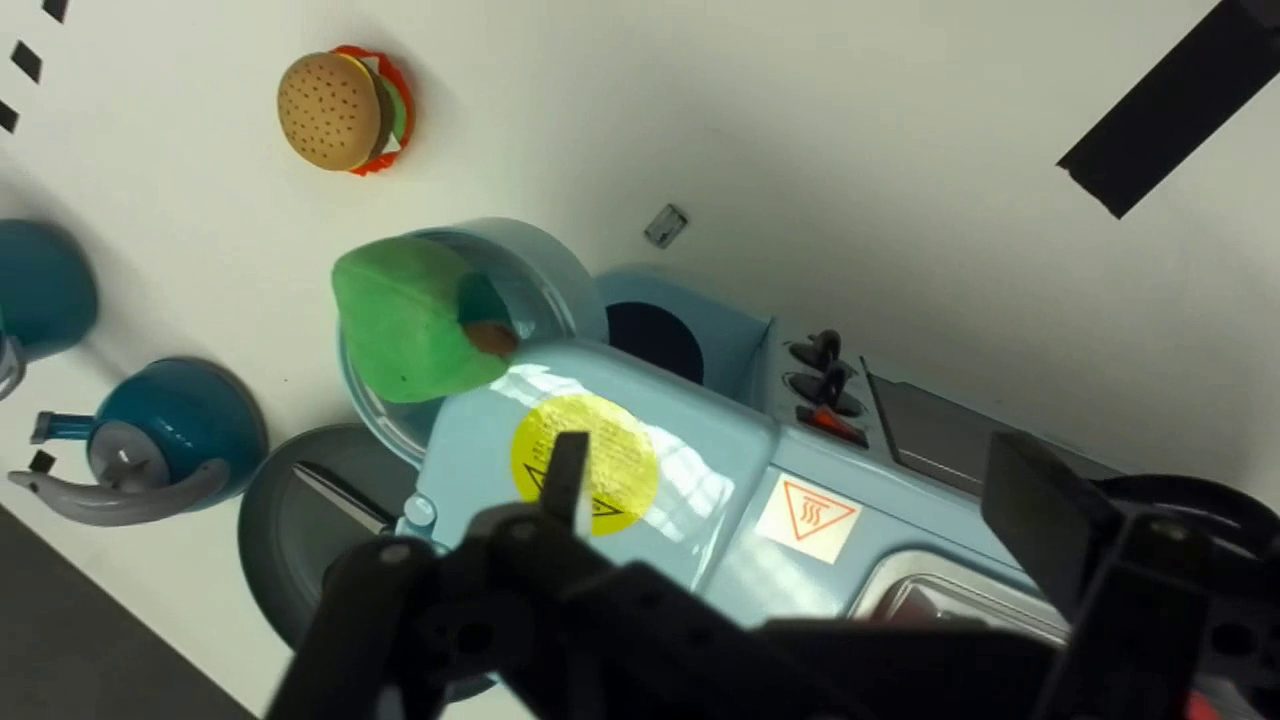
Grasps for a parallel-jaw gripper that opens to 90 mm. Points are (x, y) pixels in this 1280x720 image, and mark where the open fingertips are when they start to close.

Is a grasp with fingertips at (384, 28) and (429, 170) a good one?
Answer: No

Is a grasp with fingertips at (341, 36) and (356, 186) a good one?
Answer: Yes

